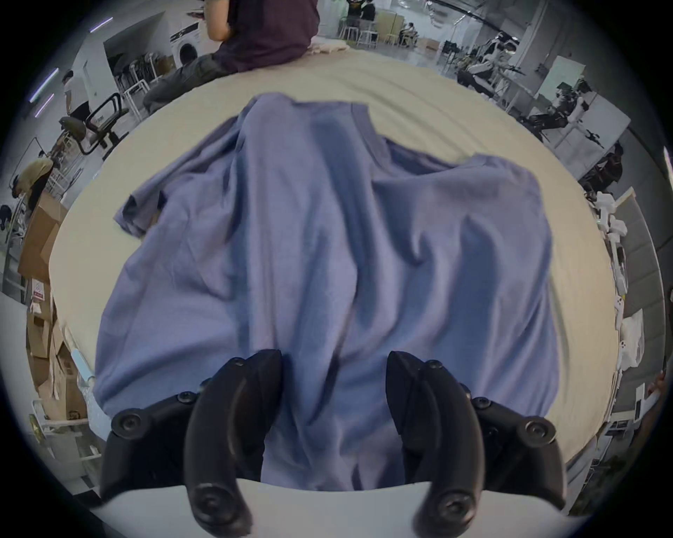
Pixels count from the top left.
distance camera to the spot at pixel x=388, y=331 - 141 millimetres
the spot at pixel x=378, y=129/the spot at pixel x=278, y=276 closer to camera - The spot at pixel x=278, y=276
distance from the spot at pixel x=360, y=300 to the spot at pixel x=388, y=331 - 32 millimetres
